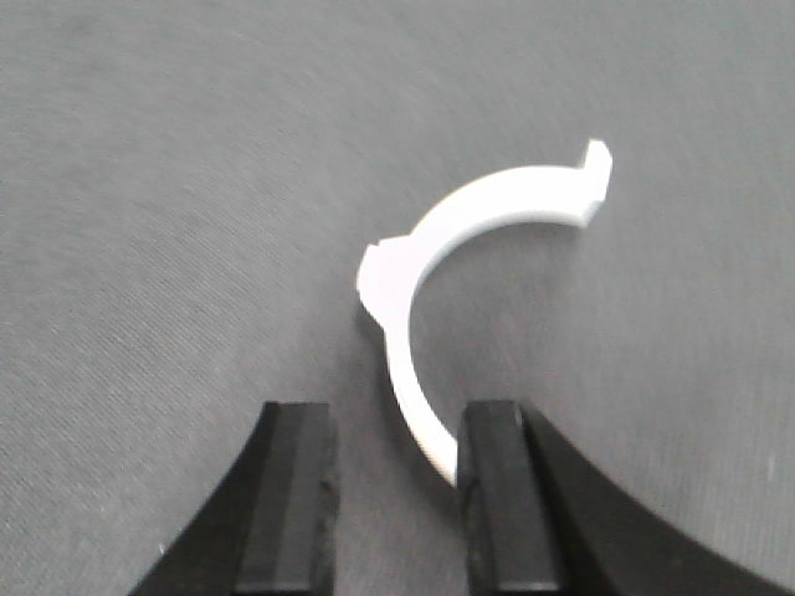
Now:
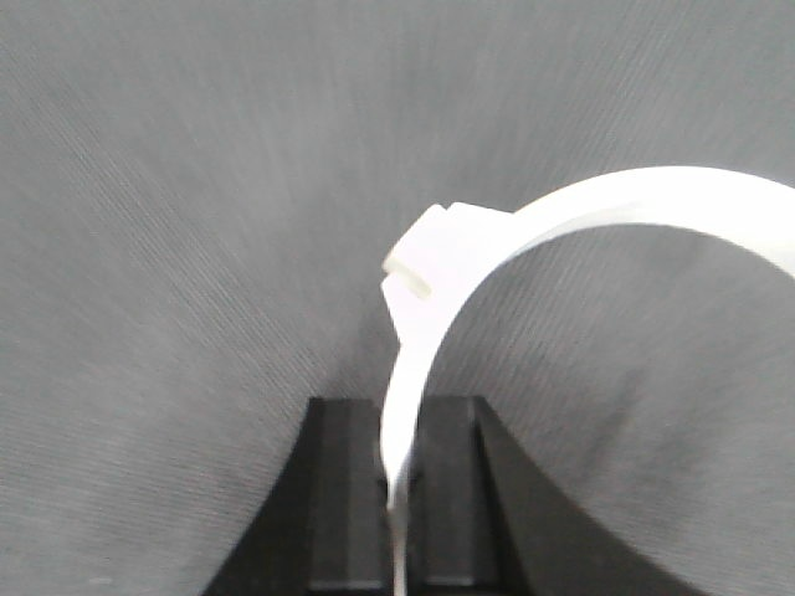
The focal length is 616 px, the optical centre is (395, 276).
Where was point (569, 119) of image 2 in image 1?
[492, 103]
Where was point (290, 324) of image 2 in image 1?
[298, 301]
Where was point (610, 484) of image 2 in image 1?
[586, 376]
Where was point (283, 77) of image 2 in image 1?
[258, 117]
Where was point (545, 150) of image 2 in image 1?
[478, 130]
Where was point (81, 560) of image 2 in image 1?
[163, 514]
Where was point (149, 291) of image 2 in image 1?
[182, 296]
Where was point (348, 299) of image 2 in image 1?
[341, 273]
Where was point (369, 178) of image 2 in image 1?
[340, 178]
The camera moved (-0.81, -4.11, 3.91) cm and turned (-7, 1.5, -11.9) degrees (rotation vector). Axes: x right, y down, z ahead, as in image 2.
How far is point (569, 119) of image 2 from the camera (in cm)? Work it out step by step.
In image 1: (492, 103)
Lens distortion: small
Without the rotation = (492, 103) rotated by (7, -1.5, 11.9) degrees = (522, 43)
Disparity in y = 43 - 119 = -76 px
Pixels from centre = 43 - 276 = -233 px
Depth = (focal length · move down - pixels from centre · move ahead) / disparity = (616 · (-4.11) - (-233) · 3.91) / (-76) = (-2531.76 - (-911.03)) / (-76) = -1620.73 / (-76) = 21.3 cm
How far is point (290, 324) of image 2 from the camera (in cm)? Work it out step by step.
In image 1: (298, 301)
Lens distortion: small
Without the rotation = (298, 301) rotated by (7, -1.5, 11.9) degrees = (286, 204)
Disparity in y = 204 - 324 = -120 px
Pixels from centre = 204 - 276 = -72 px
Depth = (focal length · move down - pixels from centre · move ahead) / disparity = (616 · (-4.11) - (-72) · 3.91) / (-120) = (-2531.76 - (-281.52)) / (-120) = -2250.24 / (-120) = 18.8 cm
